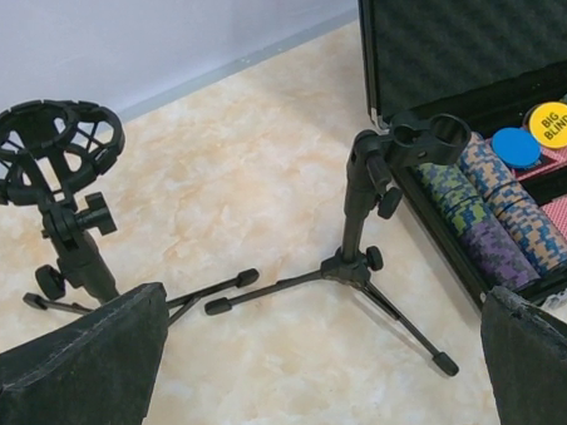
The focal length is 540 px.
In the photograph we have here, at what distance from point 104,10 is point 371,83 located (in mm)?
270

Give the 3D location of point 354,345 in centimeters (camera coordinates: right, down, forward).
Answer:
(6.1, 11.3, 45.3)

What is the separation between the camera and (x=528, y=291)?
437mm

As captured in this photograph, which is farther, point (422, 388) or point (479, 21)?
point (479, 21)

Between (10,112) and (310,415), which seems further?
(310,415)

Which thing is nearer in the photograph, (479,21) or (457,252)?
(457,252)

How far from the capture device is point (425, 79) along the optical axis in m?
0.539

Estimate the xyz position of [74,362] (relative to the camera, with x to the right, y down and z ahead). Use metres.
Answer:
(-0.037, 0.027, 0.098)

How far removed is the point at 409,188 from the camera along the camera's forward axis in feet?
1.695

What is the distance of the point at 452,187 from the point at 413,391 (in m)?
0.185

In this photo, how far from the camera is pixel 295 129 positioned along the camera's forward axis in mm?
593

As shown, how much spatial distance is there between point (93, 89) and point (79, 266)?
1.103ft

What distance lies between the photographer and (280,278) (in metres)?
0.491

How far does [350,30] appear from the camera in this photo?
68.8cm

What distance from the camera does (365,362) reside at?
44.4 cm

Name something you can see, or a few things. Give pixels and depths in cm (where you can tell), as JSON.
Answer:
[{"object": "ring-topped stand", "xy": [44, 157]}, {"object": "small tripod stand", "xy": [368, 182], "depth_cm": 33.8}]

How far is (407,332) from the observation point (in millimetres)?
458

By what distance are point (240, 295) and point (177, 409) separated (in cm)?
10.9
